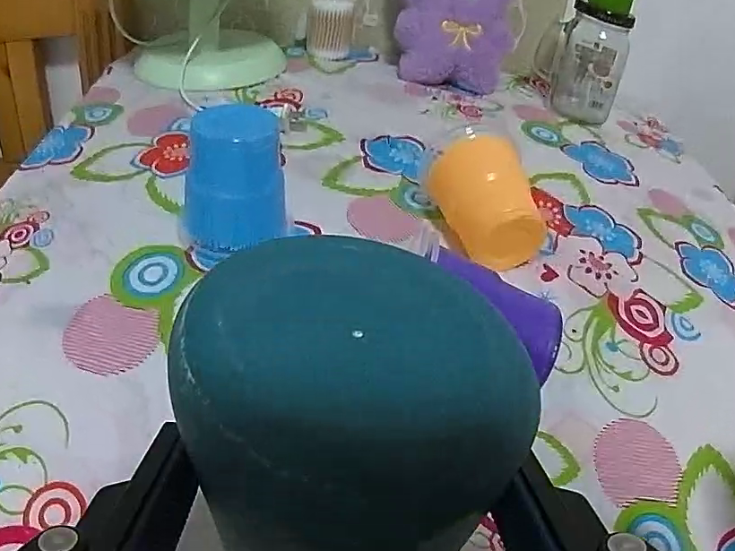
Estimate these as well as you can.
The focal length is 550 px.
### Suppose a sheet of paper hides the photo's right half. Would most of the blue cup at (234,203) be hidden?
no

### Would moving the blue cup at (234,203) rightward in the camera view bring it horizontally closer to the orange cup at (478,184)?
yes

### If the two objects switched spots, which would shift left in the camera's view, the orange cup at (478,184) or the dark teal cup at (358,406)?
the orange cup

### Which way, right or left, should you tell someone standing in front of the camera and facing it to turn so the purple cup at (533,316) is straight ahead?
left

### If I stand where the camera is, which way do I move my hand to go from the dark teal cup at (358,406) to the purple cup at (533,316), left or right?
right

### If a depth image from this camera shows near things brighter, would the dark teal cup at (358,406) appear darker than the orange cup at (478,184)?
no

